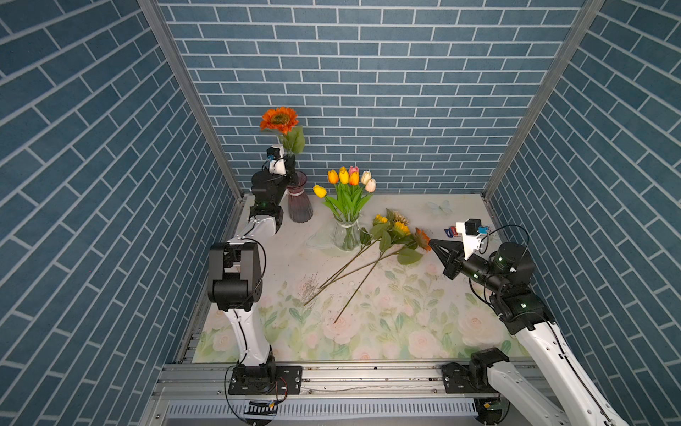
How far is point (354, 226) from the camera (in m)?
0.951
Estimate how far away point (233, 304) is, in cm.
53.9
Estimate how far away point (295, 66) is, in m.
0.837
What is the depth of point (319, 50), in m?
0.804
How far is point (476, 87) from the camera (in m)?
0.889
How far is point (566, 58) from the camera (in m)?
0.802
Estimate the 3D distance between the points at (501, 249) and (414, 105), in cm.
62.2
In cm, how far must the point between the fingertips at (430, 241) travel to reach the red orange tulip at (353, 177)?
31.9
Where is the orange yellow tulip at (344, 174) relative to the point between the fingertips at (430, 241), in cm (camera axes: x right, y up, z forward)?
-23.5, 20.3, 17.1
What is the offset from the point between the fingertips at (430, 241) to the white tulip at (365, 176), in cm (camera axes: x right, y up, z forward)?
-16.3, 19.8, 17.7
